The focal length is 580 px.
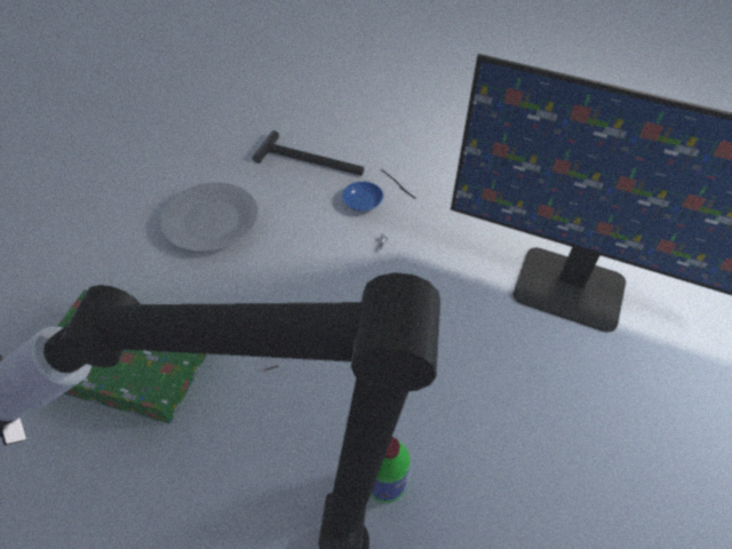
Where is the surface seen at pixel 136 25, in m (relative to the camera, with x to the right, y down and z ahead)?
(-0.768, -0.833, 1.937)

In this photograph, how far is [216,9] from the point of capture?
201.2cm

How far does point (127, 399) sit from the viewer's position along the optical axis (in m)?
1.02

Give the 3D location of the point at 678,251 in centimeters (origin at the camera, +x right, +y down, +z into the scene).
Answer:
(57.8, -4.3, 106.8)

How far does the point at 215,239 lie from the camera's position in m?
1.33

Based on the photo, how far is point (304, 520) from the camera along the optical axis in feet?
3.12

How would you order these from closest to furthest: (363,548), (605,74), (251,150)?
(363,548)
(251,150)
(605,74)

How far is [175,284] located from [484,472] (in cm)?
74.3

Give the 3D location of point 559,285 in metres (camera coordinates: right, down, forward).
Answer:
(0.420, 0.024, 1.254)

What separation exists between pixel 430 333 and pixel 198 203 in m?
1.12

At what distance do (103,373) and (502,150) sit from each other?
2.746 ft

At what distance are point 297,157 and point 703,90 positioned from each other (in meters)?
1.24

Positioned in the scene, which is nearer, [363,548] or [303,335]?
[303,335]

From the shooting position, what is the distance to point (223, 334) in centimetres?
49.2

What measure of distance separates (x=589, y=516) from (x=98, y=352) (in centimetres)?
81.0

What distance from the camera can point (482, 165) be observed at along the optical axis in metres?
1.11

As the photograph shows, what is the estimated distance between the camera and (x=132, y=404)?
3.370ft

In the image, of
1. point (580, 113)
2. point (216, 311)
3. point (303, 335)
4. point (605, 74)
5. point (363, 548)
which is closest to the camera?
point (303, 335)

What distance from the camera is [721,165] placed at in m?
0.92

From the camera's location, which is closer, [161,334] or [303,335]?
[303,335]

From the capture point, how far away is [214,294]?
1240 millimetres

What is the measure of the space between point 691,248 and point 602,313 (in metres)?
0.22
